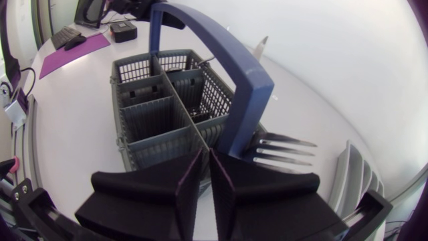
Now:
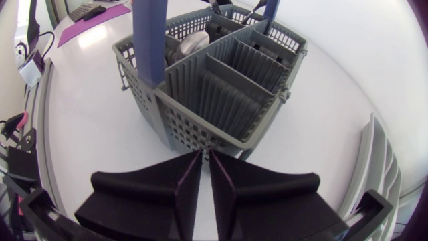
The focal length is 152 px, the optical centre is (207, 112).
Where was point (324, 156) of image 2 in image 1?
hidden
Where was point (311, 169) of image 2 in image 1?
hidden
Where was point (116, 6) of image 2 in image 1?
[95, 35]
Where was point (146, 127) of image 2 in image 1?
hidden
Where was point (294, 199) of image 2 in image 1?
on the gripper
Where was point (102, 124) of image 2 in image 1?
hidden
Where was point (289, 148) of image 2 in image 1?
hidden
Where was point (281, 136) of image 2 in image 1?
hidden
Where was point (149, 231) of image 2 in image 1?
on the gripper
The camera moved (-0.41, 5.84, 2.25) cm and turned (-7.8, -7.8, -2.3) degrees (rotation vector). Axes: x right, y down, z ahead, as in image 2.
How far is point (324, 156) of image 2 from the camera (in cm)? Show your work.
In image 1: hidden, so can't triangulate
Depth ≈ 20.3 cm
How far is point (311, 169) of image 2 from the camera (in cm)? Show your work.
In image 1: hidden, so can't triangulate
Depth ≈ 19.0 cm
